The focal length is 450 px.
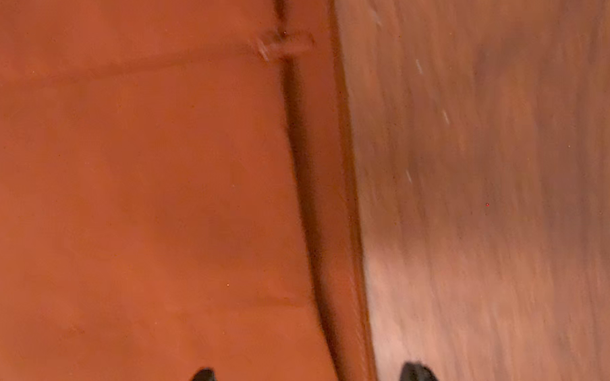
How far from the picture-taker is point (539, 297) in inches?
5.89

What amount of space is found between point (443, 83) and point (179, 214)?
9.9 cm

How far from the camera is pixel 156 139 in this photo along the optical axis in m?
0.16

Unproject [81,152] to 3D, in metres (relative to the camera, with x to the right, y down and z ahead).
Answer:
(-0.079, -0.013, 0.162)

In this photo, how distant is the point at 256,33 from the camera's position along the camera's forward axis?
147 mm

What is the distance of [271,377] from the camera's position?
16.9 cm

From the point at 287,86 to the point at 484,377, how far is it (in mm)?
113

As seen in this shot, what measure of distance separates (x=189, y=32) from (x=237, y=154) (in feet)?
0.14

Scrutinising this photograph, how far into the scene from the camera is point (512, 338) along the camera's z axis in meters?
0.15

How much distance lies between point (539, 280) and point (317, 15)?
0.356 feet

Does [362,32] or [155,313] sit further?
[155,313]

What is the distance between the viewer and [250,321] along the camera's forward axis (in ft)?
0.55

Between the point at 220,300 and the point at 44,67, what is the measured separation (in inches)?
3.86

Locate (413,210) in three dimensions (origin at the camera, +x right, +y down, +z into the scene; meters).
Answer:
(0.036, 0.006, 0.151)

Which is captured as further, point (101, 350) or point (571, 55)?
point (101, 350)

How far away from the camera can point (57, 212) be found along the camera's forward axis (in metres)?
0.17

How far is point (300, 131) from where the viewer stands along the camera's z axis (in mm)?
151

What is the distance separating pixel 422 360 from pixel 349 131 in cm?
7.7

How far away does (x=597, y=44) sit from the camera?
0.435ft

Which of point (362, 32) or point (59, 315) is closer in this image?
point (362, 32)

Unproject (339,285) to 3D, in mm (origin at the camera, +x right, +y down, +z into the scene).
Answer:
(12, 30, 160)
